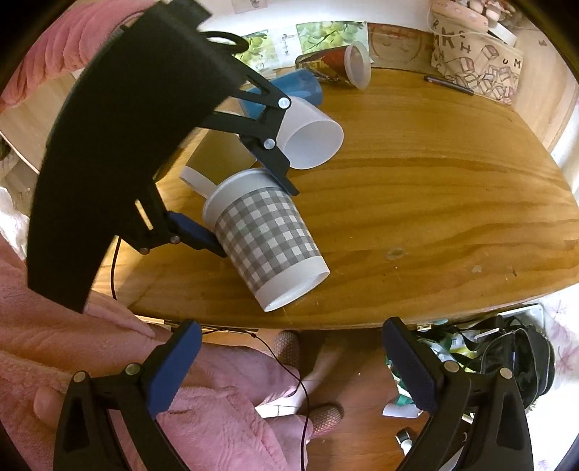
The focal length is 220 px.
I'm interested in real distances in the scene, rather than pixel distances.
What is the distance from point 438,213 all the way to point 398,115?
0.169m

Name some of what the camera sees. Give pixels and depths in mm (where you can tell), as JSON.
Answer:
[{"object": "red patterned cup", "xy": [336, 67], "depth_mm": 242}, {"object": "pen", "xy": [449, 84]}, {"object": "blue cup", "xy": [289, 90]}, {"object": "printed pouch", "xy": [477, 65]}, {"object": "white cup", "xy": [311, 137], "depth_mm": 195}, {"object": "wooden table", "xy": [434, 202], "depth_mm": 184}]

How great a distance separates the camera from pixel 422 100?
251 millimetres

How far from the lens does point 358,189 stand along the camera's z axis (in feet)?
0.671

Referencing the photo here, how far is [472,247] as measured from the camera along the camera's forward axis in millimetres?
160

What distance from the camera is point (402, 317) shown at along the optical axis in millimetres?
155

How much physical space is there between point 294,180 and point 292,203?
0.260 feet

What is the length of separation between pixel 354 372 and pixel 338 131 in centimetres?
82.4

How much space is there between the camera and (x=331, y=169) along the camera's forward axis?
220 mm

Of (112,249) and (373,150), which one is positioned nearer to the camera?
(373,150)

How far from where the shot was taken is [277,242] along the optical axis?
0.134m

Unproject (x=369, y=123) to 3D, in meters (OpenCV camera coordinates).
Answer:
(0.100, -0.173, 0.242)

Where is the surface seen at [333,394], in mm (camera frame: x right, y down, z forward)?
(157, 539, 743)

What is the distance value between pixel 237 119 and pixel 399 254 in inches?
6.18

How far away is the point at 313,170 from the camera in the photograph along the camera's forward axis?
0.224 m

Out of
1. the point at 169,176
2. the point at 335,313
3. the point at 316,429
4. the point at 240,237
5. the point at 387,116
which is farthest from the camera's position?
the point at 316,429

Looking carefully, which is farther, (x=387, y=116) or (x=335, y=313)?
(x=387, y=116)

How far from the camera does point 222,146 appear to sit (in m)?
0.191
